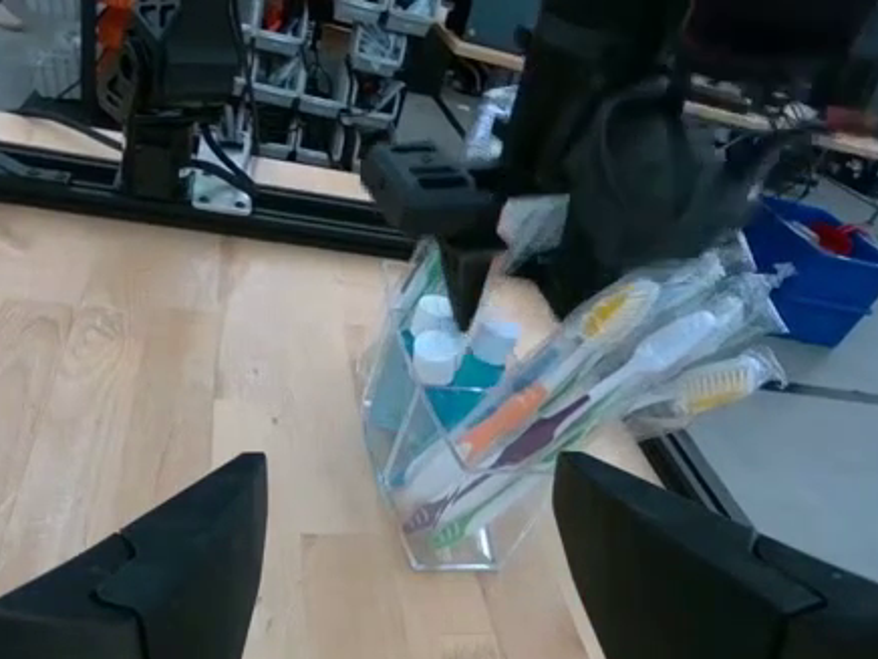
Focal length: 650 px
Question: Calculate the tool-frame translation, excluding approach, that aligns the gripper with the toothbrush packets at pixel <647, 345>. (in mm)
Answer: 103 to the right, 24 down

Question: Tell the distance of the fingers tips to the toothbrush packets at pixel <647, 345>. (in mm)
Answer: 174

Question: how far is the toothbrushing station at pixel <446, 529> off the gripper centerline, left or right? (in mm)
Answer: 39 to the right

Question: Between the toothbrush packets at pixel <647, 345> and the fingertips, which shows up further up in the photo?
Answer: the toothbrush packets at pixel <647, 345>

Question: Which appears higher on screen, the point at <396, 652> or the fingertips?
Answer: the fingertips

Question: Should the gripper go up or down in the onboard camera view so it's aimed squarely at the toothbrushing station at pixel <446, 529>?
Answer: down

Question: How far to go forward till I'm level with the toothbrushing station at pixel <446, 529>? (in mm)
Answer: 185

